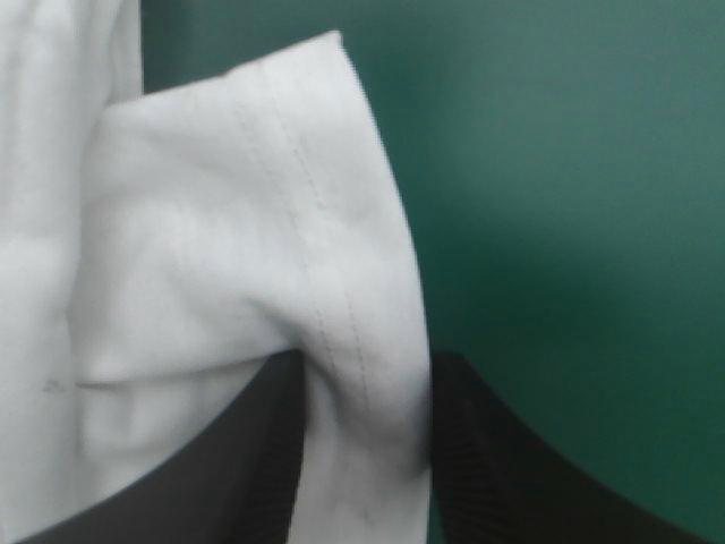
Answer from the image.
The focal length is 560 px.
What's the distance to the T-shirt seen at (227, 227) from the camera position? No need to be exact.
10 cm
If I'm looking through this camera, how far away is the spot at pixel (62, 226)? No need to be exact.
9 cm
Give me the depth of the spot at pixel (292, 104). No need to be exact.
9 cm
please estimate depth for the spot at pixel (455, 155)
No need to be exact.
10 cm
